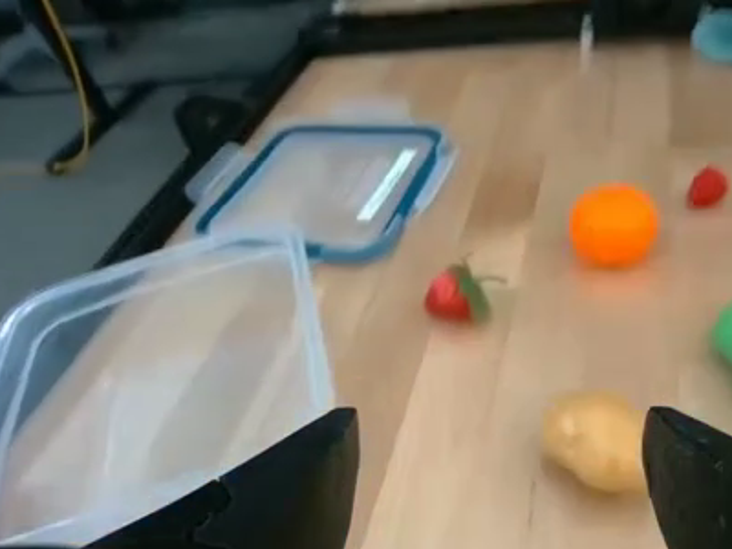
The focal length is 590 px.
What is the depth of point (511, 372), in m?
0.329
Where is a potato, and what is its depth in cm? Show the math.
Pixel: (595, 441)
Opposite edges: (593, 392), (593, 491)
Apparent span = 491 − 392 = 99 px
Physical span ≈ 4.4 cm
Distance from the camera = focal length × physical span / apparent span = 590 × 4.4 / 99 = 26.2 cm
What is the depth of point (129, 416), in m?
0.348
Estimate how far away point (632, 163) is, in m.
0.442
